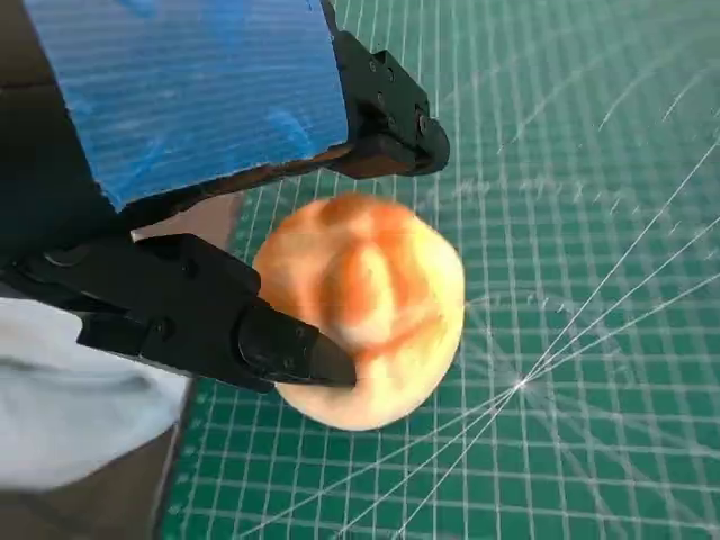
Query: I want to know how far the surface at [691, 214] is from the surface at [672, 205]. (in inches)
Result: 0.3 inches
Query: Measured from the camera, is the surface at [672, 205] farther than the surface at [387, 245]?
Result: Yes
Query: Along the viewing direction, how far away is the surface at [691, 214] in inches?
Result: 6.7 inches
Query: Tell me if the surface at [464, 423] is farther away than the surface at [396, 352].
Result: Yes
Query: Checking: how far is the surface at [689, 311] from my camera right now in inches?
Result: 6.1 inches
Query: Give the depth of the surface at [513, 455] relative to the camera. (in inches)
Result: 5.8 inches
